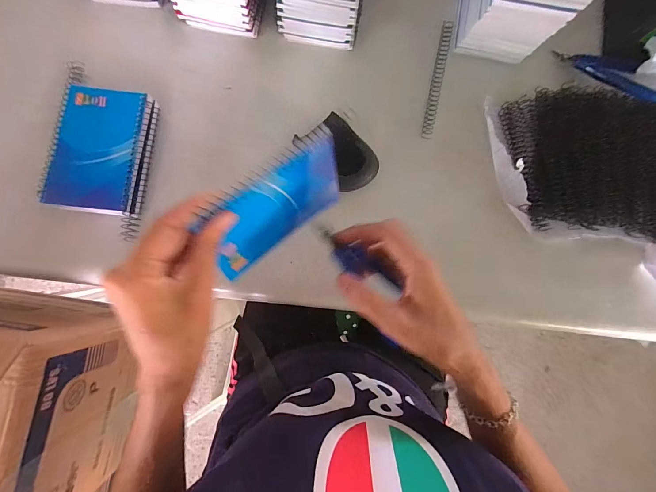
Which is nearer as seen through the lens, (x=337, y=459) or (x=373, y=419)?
(x=337, y=459)

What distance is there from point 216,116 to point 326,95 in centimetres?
12.8

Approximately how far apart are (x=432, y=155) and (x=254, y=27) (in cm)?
25.4

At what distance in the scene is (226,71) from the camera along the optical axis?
0.386m

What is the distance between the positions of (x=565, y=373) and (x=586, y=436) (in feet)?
0.686

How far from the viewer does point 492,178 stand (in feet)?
1.254

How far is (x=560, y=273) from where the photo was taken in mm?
371

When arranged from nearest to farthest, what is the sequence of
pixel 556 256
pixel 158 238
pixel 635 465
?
pixel 158 238 → pixel 556 256 → pixel 635 465

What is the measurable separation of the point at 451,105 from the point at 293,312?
36.6cm

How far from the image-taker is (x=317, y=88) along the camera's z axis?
0.388 metres

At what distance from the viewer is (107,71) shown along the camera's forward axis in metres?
0.369

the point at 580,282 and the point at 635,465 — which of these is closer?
the point at 580,282

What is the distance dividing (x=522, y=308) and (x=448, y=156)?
189mm

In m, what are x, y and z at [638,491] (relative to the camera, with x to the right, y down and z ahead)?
(1.014, 0.801, 1.077)

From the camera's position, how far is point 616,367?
3.640 ft

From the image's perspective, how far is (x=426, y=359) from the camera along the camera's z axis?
0.255 meters

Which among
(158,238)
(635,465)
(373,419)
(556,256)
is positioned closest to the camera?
(158,238)

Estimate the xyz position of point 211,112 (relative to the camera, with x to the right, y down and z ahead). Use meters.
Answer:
(-0.133, -0.153, 0.378)

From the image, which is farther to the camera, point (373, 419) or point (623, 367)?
point (623, 367)

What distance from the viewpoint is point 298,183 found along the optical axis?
27.4cm

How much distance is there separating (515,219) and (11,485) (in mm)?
559

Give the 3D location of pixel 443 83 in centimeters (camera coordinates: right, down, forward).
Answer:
(13.6, -19.1, 39.0)

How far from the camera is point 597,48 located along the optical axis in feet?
1.365
